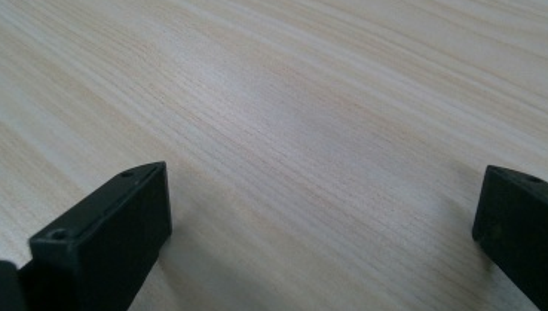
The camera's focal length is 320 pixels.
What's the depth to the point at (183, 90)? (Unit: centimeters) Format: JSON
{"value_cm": 13.0}
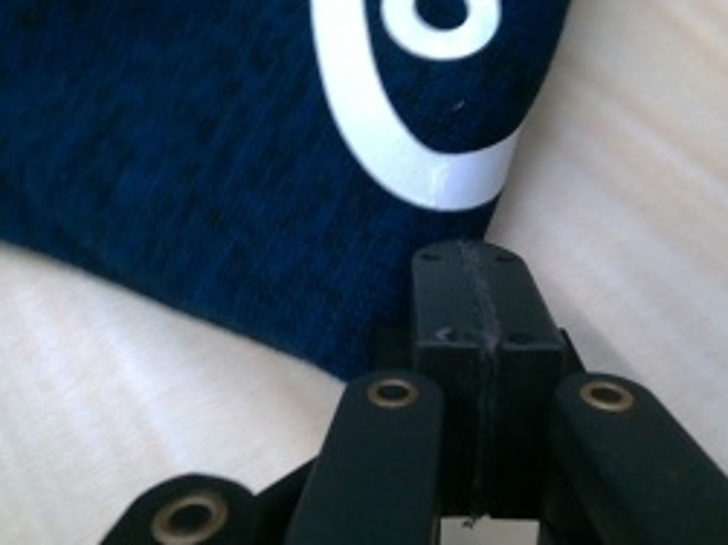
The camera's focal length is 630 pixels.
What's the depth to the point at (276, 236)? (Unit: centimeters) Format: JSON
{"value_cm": 11.4}
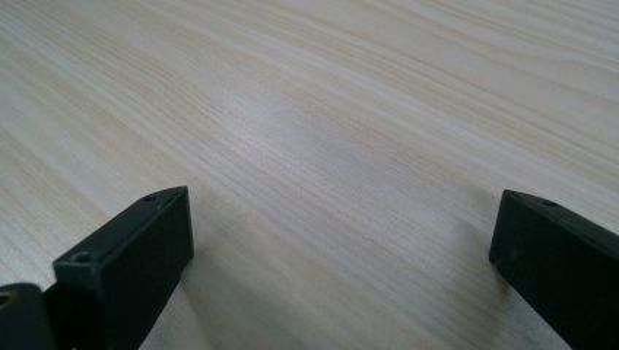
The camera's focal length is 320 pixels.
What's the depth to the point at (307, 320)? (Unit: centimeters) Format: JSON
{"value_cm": 9.6}
